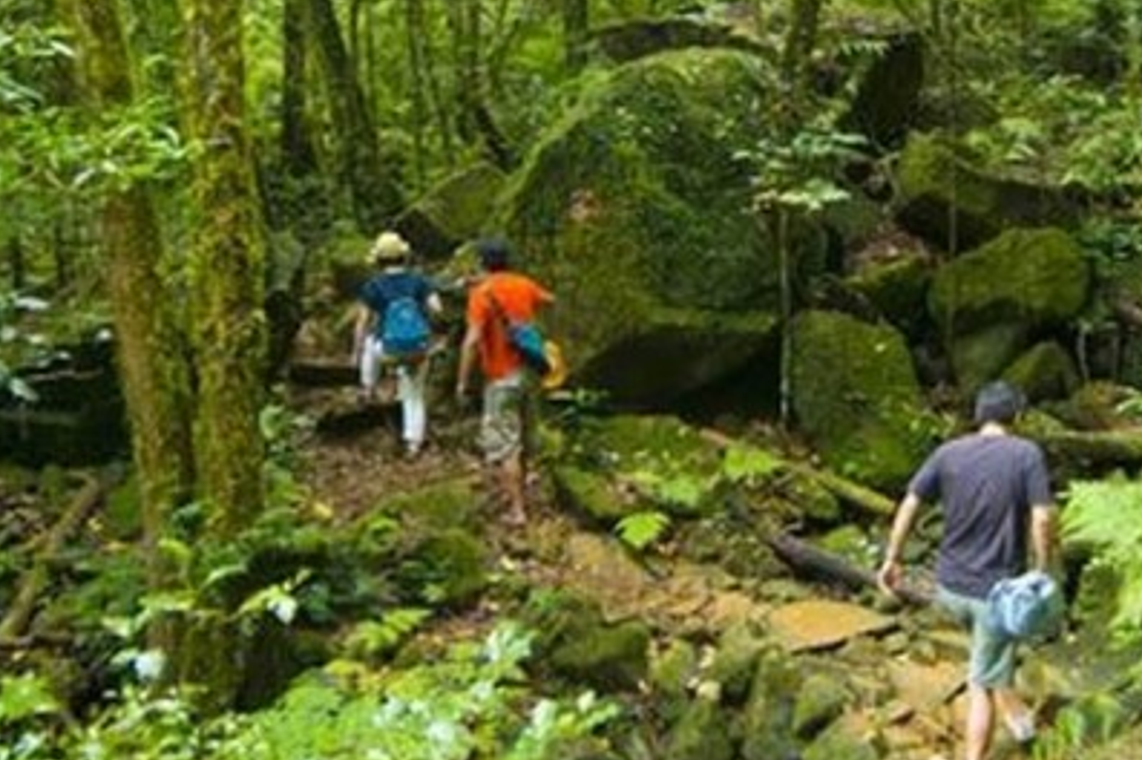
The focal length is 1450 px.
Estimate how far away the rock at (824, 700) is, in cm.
689.5
